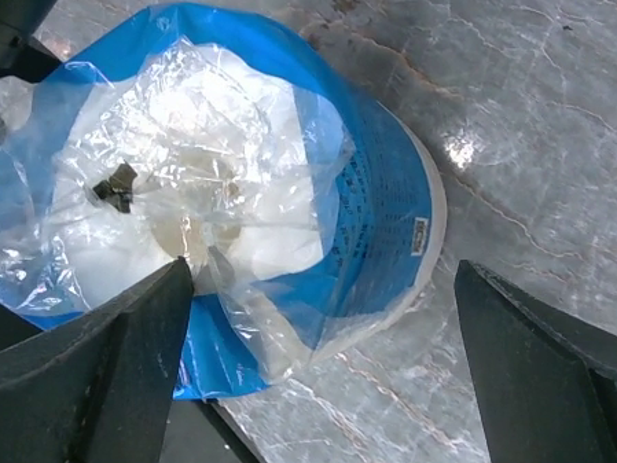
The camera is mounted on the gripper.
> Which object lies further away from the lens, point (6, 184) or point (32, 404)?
point (6, 184)
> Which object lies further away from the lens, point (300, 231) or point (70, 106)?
point (70, 106)
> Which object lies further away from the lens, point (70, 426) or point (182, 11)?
point (182, 11)
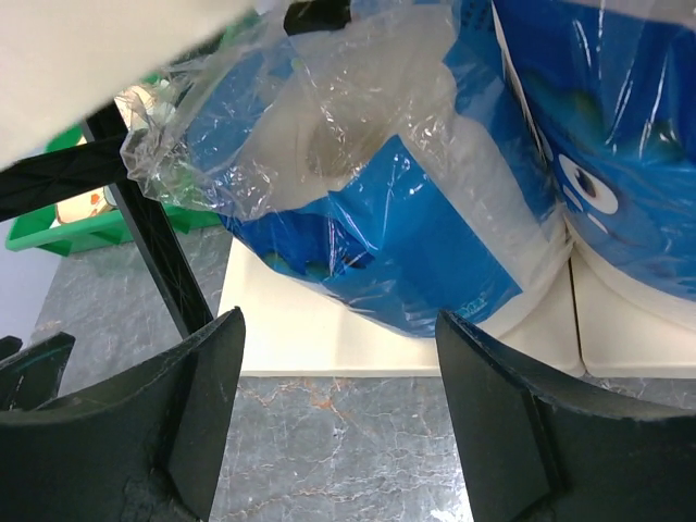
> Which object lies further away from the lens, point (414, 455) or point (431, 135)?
point (414, 455)
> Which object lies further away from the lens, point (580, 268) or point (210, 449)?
point (580, 268)
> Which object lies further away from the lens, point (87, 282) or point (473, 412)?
point (87, 282)
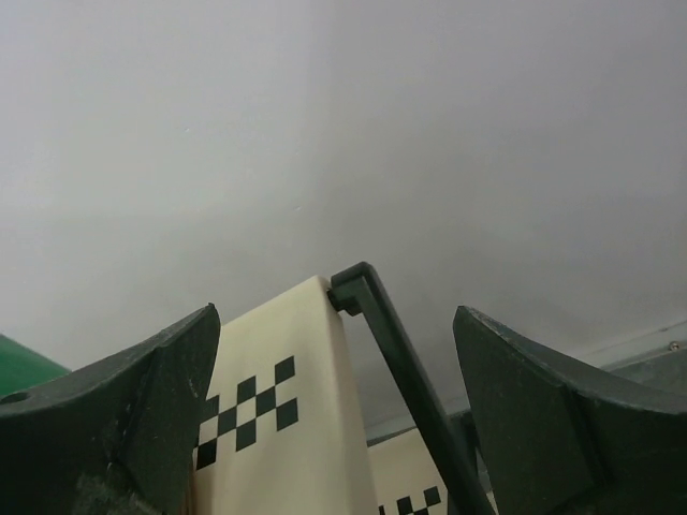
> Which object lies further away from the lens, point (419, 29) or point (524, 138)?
point (524, 138)
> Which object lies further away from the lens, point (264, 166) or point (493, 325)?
point (264, 166)
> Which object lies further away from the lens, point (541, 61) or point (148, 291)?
point (148, 291)
